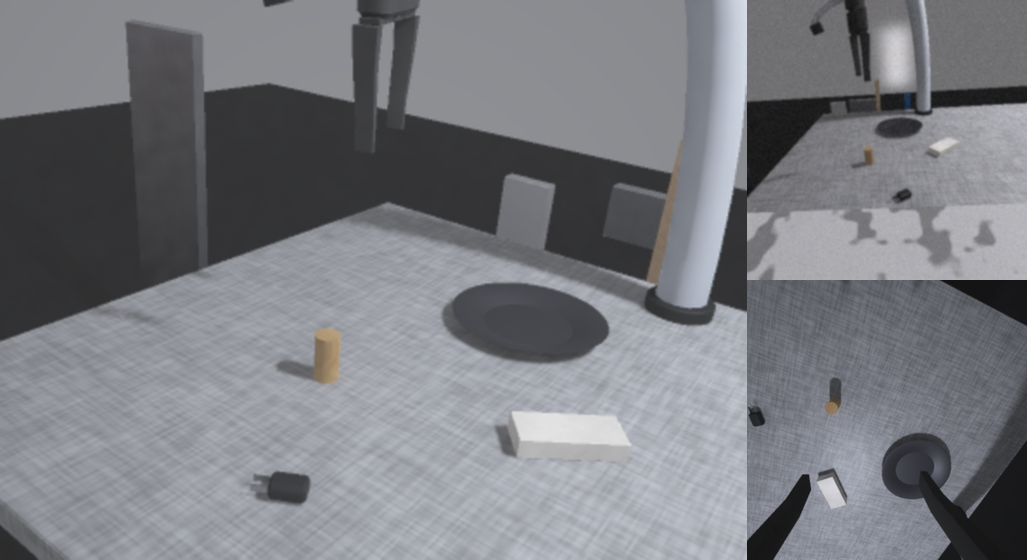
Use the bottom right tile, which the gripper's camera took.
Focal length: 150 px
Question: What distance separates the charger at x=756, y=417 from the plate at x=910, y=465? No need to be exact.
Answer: 412 mm

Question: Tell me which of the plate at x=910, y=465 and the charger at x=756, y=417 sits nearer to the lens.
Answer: The charger

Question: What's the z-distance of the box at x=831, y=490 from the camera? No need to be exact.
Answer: 411 mm

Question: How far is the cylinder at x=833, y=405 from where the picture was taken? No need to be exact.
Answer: 309 mm

